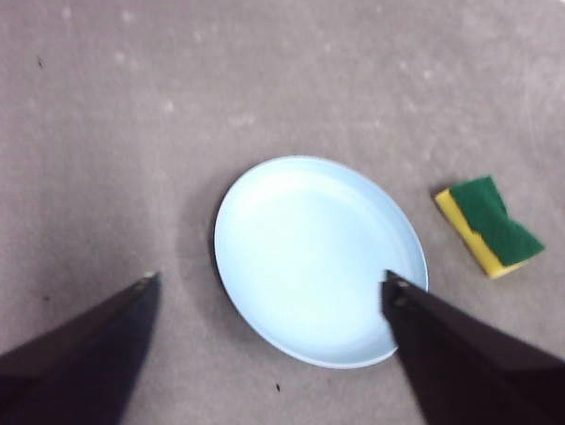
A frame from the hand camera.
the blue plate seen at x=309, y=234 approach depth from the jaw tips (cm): 26.0
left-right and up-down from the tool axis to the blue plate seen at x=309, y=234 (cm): right: 3.6; down: 10.4
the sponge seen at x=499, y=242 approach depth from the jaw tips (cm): 29.2
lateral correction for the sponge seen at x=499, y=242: right
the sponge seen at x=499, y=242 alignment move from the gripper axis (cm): right: 24.0; down: 12.7
